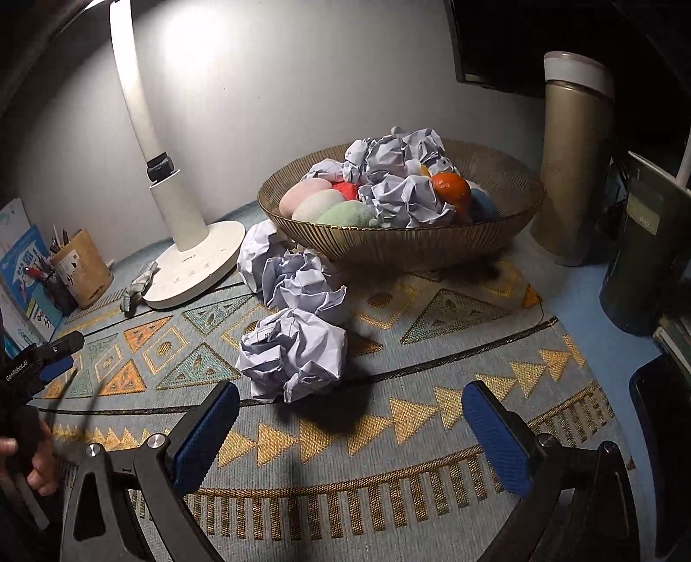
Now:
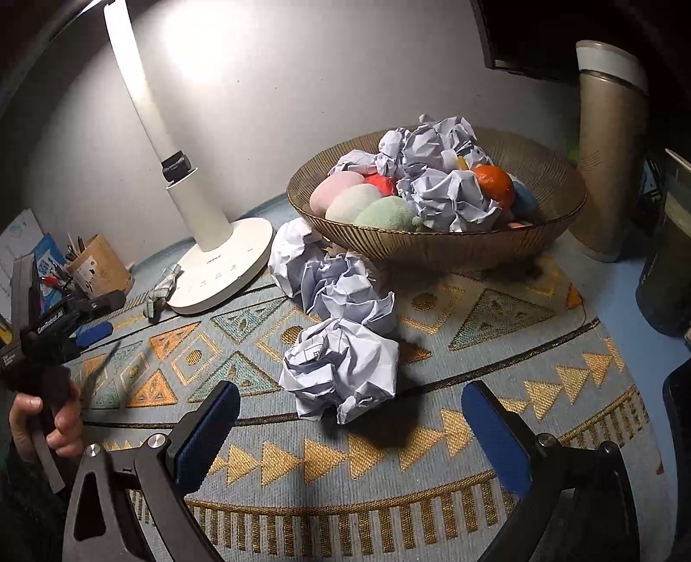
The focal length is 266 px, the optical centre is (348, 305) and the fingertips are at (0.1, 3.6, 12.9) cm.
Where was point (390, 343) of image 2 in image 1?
[337, 330]
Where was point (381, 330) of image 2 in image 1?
[332, 320]
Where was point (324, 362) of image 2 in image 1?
[274, 343]
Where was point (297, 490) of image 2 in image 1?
[250, 472]
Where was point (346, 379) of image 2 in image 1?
[294, 361]
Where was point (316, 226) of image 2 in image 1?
[280, 225]
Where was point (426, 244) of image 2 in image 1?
[375, 240]
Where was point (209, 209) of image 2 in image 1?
[187, 209]
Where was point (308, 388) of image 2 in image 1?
[258, 366]
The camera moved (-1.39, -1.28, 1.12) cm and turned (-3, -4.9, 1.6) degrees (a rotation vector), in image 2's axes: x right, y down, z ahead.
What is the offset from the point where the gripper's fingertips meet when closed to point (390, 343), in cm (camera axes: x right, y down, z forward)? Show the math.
Match in image 1: (337, 330)
Lens distortion: small
Without the rotation = (337, 330) rotated by (3, 4.9, -1.6) degrees = (360, 316)
Shift in x = 360 - 390 = -30 px
Pixels from centre = 360 - 348 = 12 px
Depth = (focal length * move right - pixels from centre * move ahead) / shift = (266 * (-1.39) - 12 * 1.12) / (-30) = (-369.74 - 13.44) / (-30) = -383.18 / (-30) = 12.8 cm
Right of the camera = (x - centre x) * depth / focal length = (390 - 348) * 12.8 / 266 = 2.0 cm
Down from the camera = (y - centre y) * depth / focal length = (343 - 305) * 12.8 / 266 = 1.8 cm
From the fingertips = (right, down, depth) - fingertips = (2.0, 1.8, 12.8) - (0.1, 3.6, 12.9) = (1.9, -1.8, -0.1) cm
Between the fingers? maybe
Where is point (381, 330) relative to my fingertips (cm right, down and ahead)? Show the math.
Match in image 1: (332, 320)
Lens distortion: small
Without the rotation = (332, 320) rotated by (3, 4.9, -1.6) degrees = (355, 306)
Shift in x = 355 - 381 = -26 px
Pixels from centre = 355 - 348 = 7 px
Depth = (focal length * move right - pixels from centre * move ahead) / shift = (266 * (-1.39) - 7 * 1.12) / (-26) = (-369.74 - 7.84) / (-26) = -377.58 / (-26) = 14.5 cm
Right of the camera = (x - centre x) * depth / focal length = (381 - 348) * 14.5 / 266 = 1.8 cm
Down from the camera = (y - centre y) * depth / focal length = (330 - 305) * 14.5 / 266 = 1.4 cm
From the fingertips = (right, down, depth) - fingertips = (1.8, 1.4, 14.5) - (0.1, 3.6, 12.9) = (1.7, -2.2, 1.6) cm
Between the fingers? no
